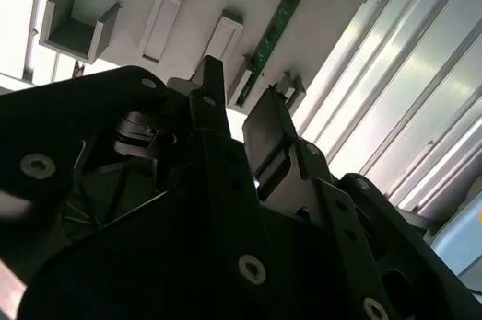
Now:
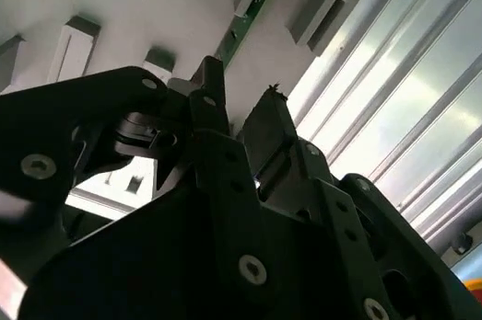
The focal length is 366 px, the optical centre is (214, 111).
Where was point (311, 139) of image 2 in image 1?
[355, 83]
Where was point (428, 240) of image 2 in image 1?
[458, 173]
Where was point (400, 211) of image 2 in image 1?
[433, 146]
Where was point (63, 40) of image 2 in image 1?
[157, 3]
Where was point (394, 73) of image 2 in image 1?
[424, 19]
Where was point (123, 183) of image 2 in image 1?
hidden
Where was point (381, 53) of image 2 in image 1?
[412, 2]
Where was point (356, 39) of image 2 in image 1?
out of view
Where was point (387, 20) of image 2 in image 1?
out of view
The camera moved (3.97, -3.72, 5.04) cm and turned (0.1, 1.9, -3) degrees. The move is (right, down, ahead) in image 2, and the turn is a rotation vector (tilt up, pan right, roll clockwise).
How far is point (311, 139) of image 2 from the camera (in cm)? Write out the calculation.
Same point in image 1: (355, 83)
Lens distortion: small
With the camera's turn undone = (355, 83) rotated by (-0.1, -1.9, 3) degrees = (342, 91)
Disparity in y = 91 − 139 = -48 px
Pixels from centre = 91 − 111 = -20 px
Depth = (focal length × move down − pixels from centre × move ahead) ÷ disparity = (366 × (-3.72) − (-20) × 5.04) ÷ (-48) = (-1361.52 − (-100.8)) ÷ (-48) = -1260.72 ÷ (-48) = 26.3 cm
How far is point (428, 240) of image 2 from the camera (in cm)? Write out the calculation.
Same point in image 1: (458, 173)
Lens distortion: small
With the camera's turn undone = (458, 173) rotated by (-0.1, -1.9, 3) degrees = (437, 184)
Disparity in y = 184 − 240 = -56 px
Pixels from centre = 184 − 111 = 73 px
Depth = (focal length × move down − pixels from centre × move ahead) ÷ disparity = (366 × (-3.72) − 73 × 5.04) ÷ (-56) = (-1361.52 − 367.92) ÷ (-56) = -1729.44 ÷ (-56) = 30.9 cm
